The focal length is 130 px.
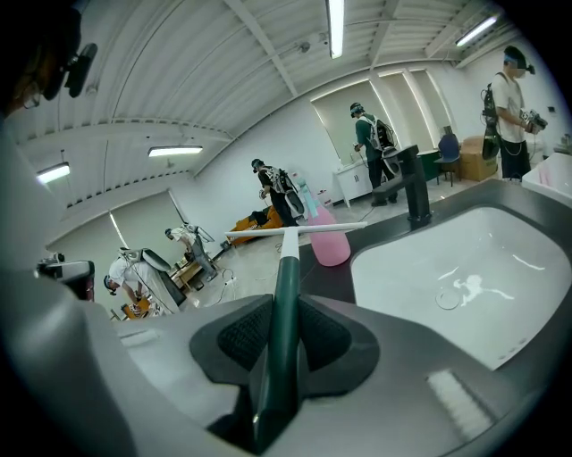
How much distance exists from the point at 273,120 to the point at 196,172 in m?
2.810

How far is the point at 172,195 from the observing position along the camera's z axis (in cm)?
308.8

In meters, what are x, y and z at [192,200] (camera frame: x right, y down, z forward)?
(-2.870, -0.831, 3.604)

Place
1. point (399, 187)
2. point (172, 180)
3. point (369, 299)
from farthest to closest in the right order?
point (172, 180), point (399, 187), point (369, 299)

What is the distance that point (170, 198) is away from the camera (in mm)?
3123

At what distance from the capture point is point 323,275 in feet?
0.902

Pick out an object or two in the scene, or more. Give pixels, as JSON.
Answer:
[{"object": "squeegee", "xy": [284, 267]}, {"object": "sink", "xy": [464, 267]}]

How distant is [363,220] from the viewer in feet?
6.121

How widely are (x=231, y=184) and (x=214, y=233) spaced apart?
1.679 metres

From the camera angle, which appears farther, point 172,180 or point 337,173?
point 172,180

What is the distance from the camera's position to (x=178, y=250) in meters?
3.086

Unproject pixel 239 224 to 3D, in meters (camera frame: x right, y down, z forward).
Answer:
(-1.425, -0.090, 3.931)

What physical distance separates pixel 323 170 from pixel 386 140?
149.4 centimetres

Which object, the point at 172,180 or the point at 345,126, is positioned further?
the point at 172,180

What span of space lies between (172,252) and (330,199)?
13.838 feet

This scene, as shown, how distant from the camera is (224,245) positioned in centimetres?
414.0

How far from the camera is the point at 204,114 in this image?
176.8cm

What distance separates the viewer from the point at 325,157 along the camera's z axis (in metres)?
2.727
